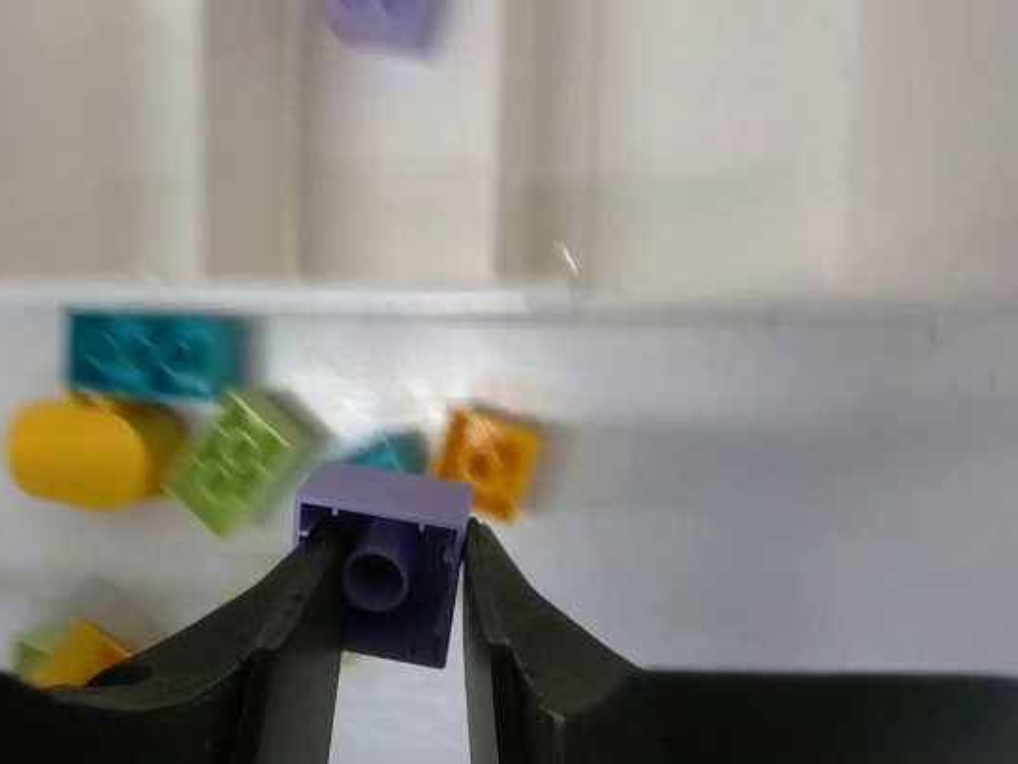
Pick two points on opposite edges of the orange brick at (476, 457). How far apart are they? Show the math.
True size ≈ 3.1 cm
Edge pixels: (442, 444), (529, 478)
Apparent size = √((529 − 442)² + (478 − 444)²) = 93 px
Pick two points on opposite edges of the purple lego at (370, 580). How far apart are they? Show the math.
True size ≈ 3.6 cm
Edge pixels: (359, 652), (389, 471)
Apparent size = √((389 − 359)² + (652 − 471)²) = 183 px
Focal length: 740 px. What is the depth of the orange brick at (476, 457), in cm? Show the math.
Distance = focal length × true size / apparent size = 740 × 3.1 / 93 = 24.7 cm
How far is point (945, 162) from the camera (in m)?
0.22
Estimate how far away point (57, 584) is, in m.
0.32
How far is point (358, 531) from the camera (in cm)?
14.0
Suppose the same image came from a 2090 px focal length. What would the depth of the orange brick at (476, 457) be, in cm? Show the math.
Distance = focal length × true size / apparent size = 2090 × 3.1 / 93 = 69.7 cm
